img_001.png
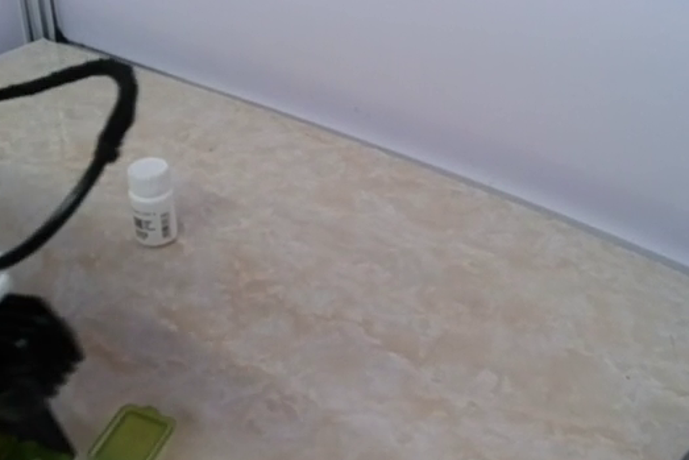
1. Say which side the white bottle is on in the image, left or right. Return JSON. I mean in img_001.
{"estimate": "left"}
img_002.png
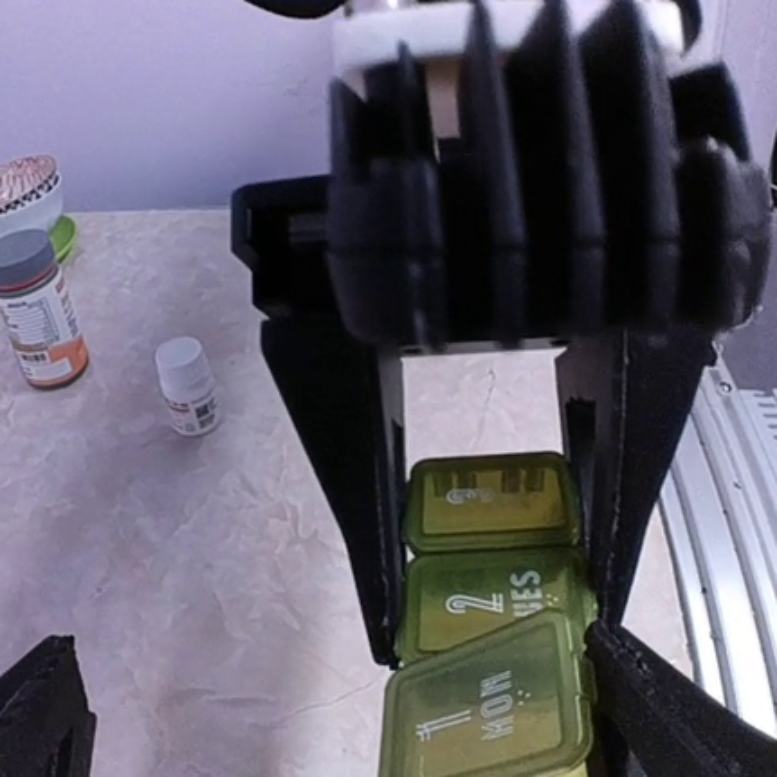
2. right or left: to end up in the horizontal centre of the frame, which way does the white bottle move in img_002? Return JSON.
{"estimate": "right"}
